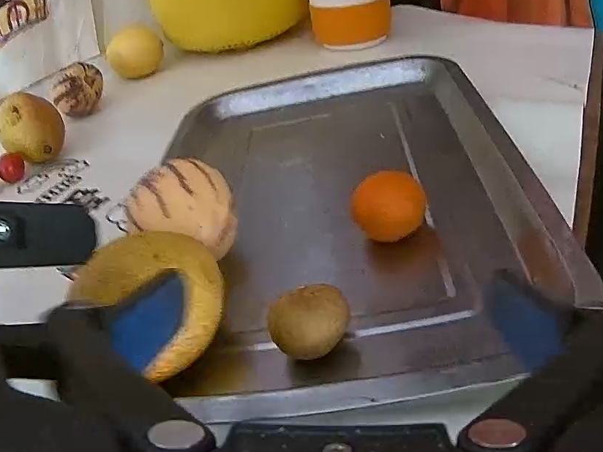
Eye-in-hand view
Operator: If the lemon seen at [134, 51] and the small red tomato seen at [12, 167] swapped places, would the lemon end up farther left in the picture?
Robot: Yes.
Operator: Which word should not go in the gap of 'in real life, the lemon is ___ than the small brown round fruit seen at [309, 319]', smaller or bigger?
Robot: Smaller.
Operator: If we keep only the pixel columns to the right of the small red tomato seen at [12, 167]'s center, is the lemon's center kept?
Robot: Yes.
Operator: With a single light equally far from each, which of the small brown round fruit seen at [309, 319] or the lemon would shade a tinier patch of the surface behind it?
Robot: The small brown round fruit.
